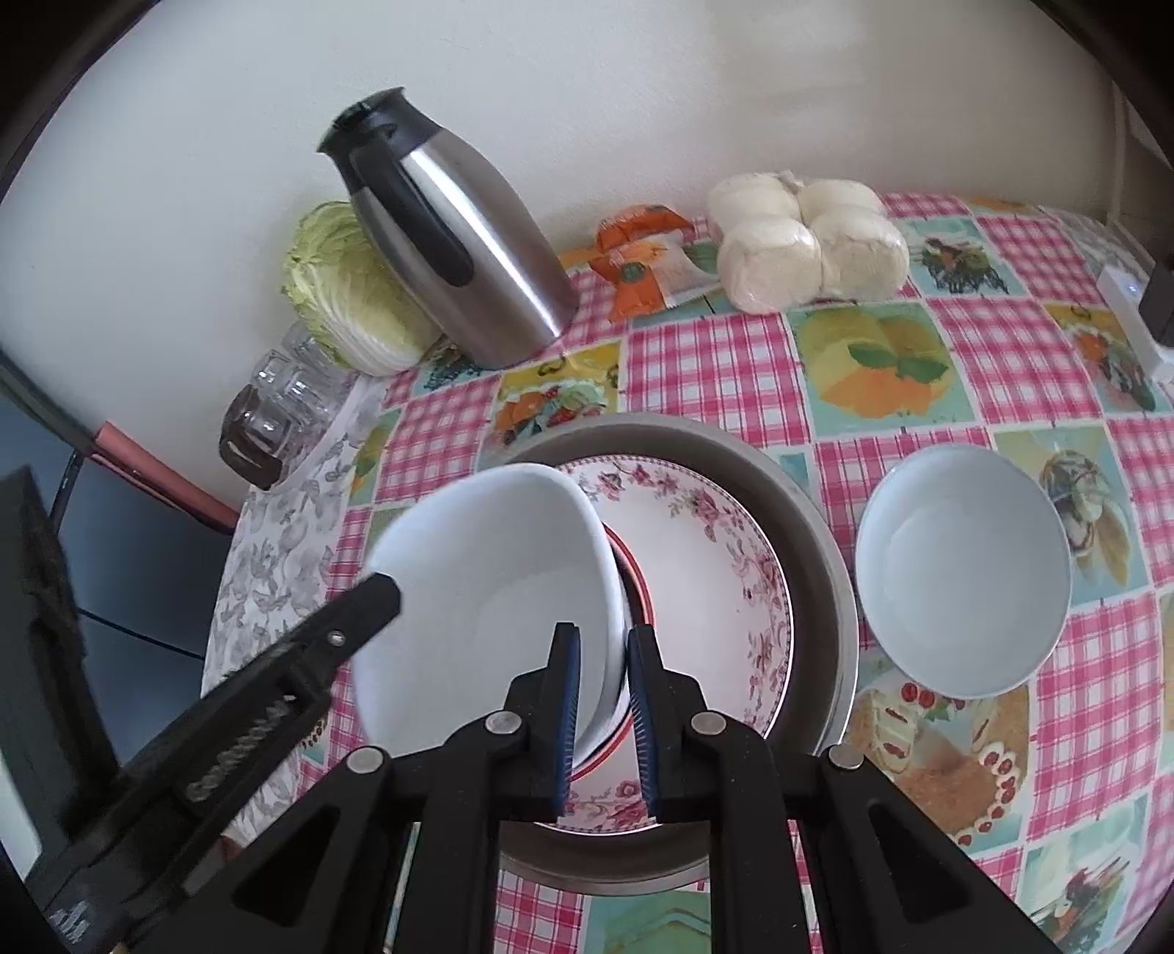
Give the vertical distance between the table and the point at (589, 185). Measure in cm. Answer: 5.5
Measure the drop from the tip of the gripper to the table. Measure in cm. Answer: 11.3
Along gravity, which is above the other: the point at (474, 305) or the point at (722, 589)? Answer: point at (474, 305)
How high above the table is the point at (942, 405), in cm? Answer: 0.0
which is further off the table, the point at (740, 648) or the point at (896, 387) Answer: point at (740, 648)
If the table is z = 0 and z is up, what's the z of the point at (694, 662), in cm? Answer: 2.5
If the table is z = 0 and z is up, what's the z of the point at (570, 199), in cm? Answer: 4.7
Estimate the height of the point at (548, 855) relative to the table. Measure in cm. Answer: 5.2
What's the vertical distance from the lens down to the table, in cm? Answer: 23.5
